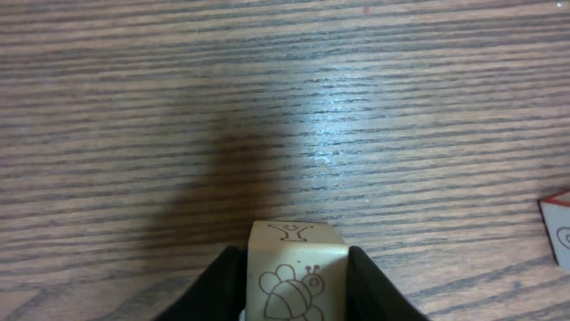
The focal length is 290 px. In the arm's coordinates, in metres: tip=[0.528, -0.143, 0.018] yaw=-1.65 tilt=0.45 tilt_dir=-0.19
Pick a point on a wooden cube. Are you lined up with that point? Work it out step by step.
Wooden cube: pixel (297, 251)
Spot straight below the gripper: (282, 263)
Error right in the picture ≈ 0.004 m
Error up in the picture ≈ 0.007 m
Picture right, in the arm's axes = (cos(yaw), sin(yaw)) = (cos(-1.65), sin(-1.65)) = (-0.079, -0.997)
Picture up, in the arm's axes = (-sin(yaw), cos(yaw)) = (0.997, -0.079)
Move = error right * picture right + error up * picture up = 0.004 * (-0.079, -0.997) + 0.007 * (0.997, -0.079) = (0.007, -0.005) m
Goal = tip + move = (0.528, -0.143) + (0.007, -0.005) = (0.535, -0.148) m
Length of the move = sqrt(0.007^2 + (-0.005)^2) = 0.009 m
Lined up (within 0.02 m)? 0.009 < 0.02, so yes
